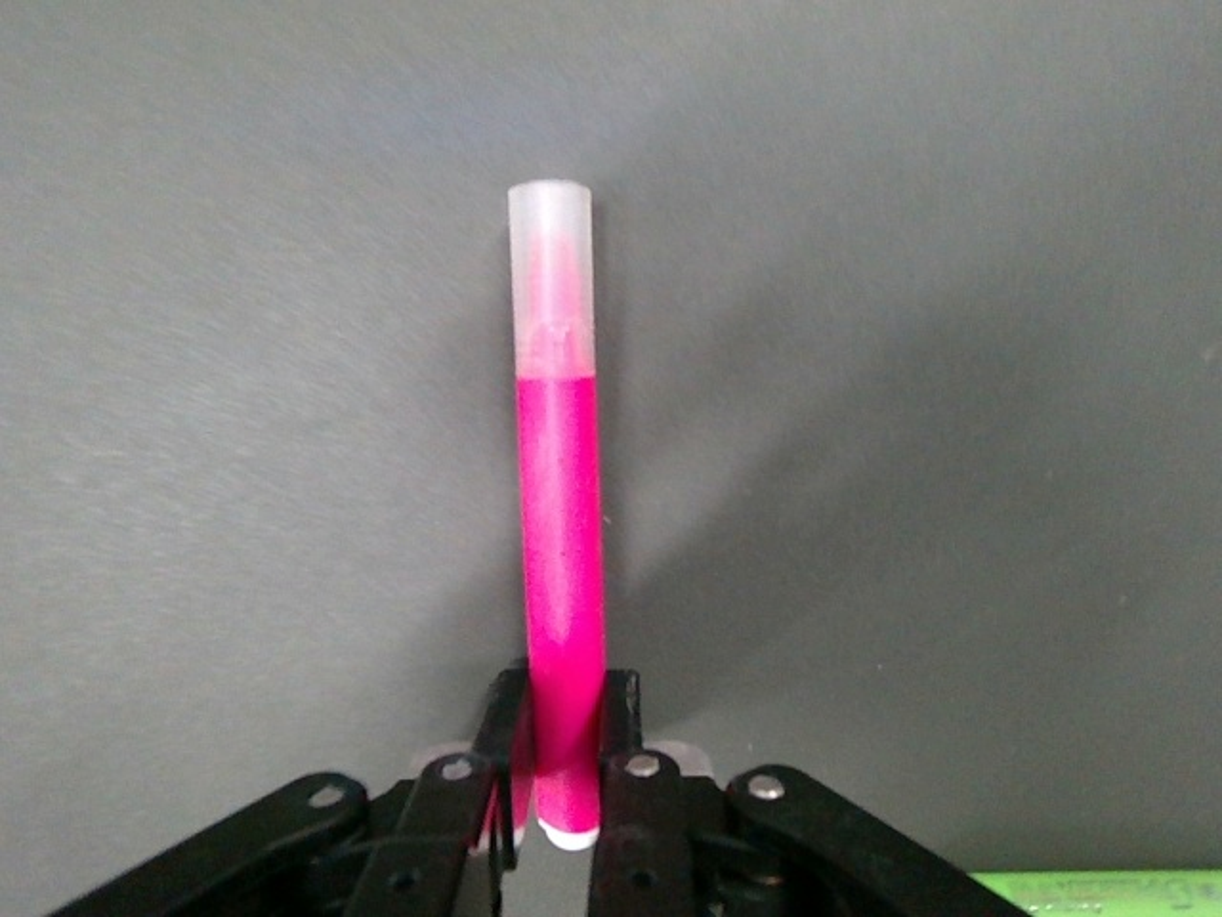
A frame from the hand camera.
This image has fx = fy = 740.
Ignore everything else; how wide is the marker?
1.5 centimeters
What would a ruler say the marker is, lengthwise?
13.0 centimeters
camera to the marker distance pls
14.1 centimeters
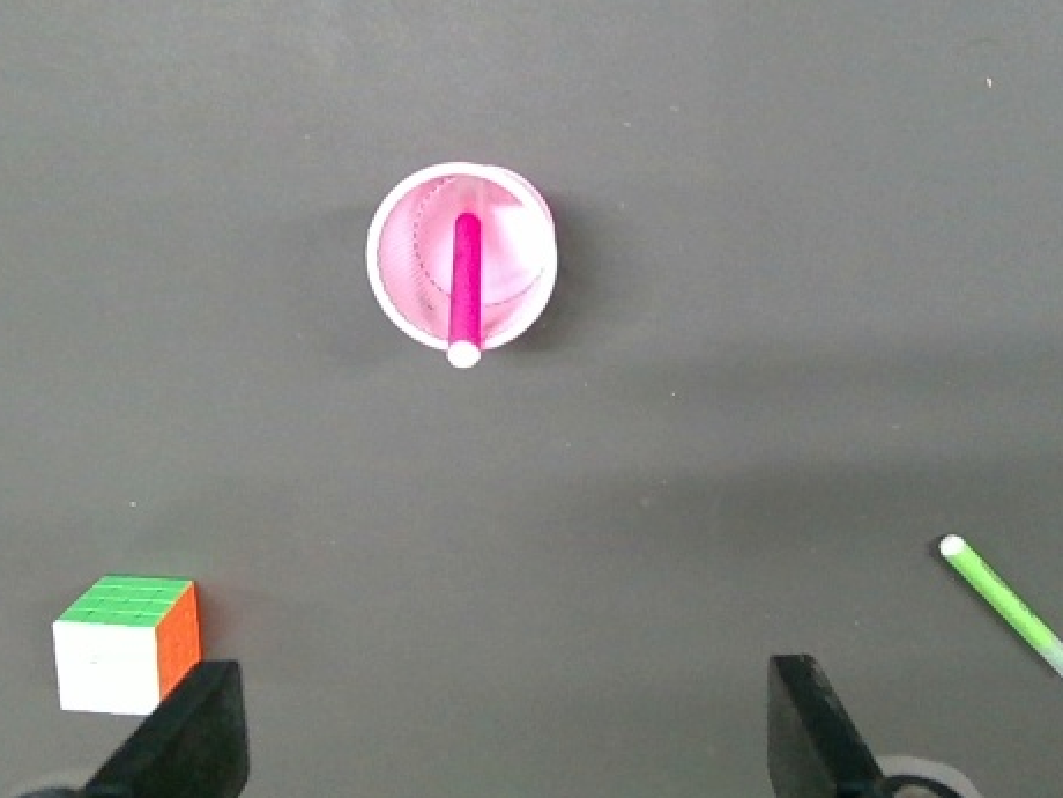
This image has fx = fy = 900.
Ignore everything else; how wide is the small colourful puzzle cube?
8.7 centimeters
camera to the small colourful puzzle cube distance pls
52.2 centimeters
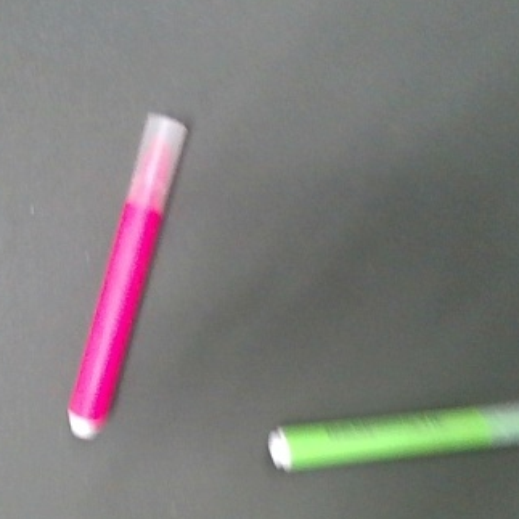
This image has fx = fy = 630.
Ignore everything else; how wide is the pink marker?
1.8 centimeters
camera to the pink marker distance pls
26.3 centimeters
